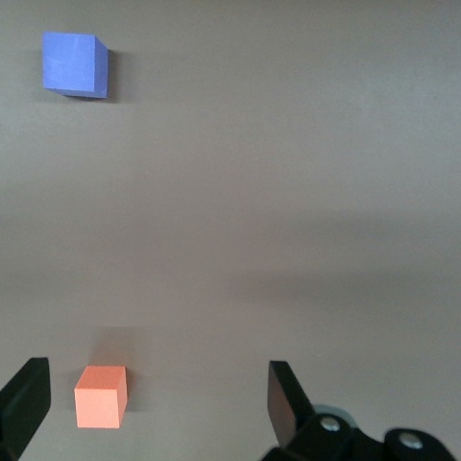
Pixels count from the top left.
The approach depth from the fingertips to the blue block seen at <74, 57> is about 281 mm.
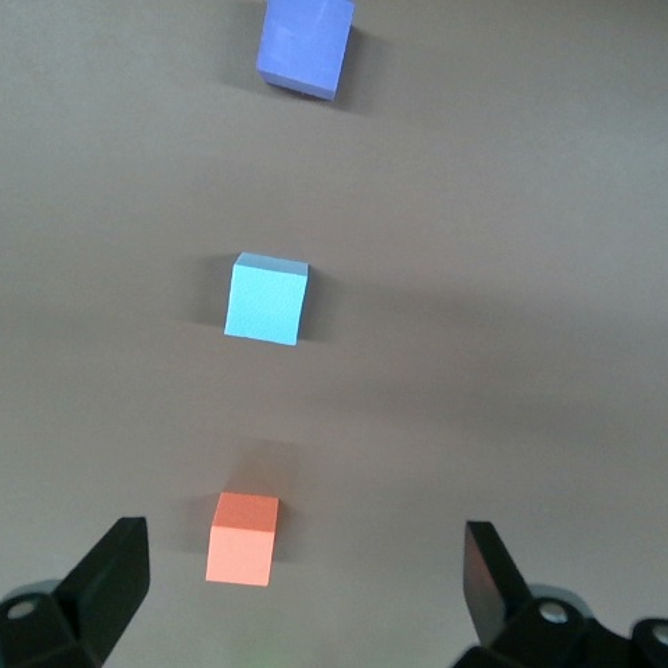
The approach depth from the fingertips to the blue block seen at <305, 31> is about 250 mm.
